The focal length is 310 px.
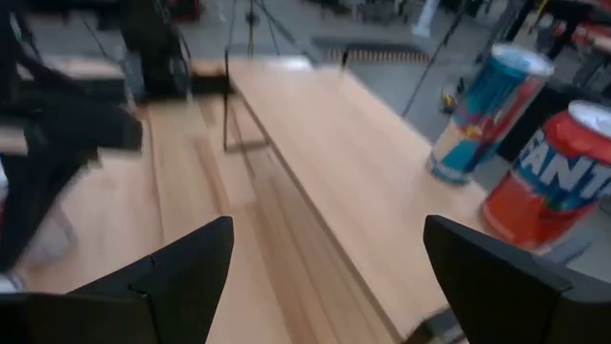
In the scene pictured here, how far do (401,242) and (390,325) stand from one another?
0.075 m

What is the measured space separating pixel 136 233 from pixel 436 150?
1.232 feet

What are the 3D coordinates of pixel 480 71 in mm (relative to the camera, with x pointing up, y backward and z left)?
(91, -284, -159)

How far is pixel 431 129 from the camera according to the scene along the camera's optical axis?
7.825ft

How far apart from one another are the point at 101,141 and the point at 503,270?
184 mm

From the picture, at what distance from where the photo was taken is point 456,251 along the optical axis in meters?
0.088

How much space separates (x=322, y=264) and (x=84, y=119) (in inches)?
12.72

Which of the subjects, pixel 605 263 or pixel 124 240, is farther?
pixel 605 263

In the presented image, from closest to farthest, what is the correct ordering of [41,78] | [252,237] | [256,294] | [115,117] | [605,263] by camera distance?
[115,117]
[256,294]
[252,237]
[41,78]
[605,263]

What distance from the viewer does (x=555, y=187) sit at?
24.3cm

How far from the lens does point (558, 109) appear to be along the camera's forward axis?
6.203ft

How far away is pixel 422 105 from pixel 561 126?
2628mm

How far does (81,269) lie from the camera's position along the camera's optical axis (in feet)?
1.147

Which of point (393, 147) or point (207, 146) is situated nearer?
point (393, 147)

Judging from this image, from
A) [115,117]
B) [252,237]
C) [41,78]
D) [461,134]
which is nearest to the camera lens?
[115,117]

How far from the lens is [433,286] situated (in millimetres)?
245

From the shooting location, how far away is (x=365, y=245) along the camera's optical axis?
262 mm

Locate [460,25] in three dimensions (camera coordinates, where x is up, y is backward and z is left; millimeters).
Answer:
(2243, -4804, -2377)

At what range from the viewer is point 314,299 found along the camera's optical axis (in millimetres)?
376

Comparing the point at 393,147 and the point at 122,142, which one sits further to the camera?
the point at 393,147

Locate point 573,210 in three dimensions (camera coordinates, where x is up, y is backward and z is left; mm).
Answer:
(-30, -249, -213)

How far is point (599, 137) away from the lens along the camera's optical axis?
221 millimetres

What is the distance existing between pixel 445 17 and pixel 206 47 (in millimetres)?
3936
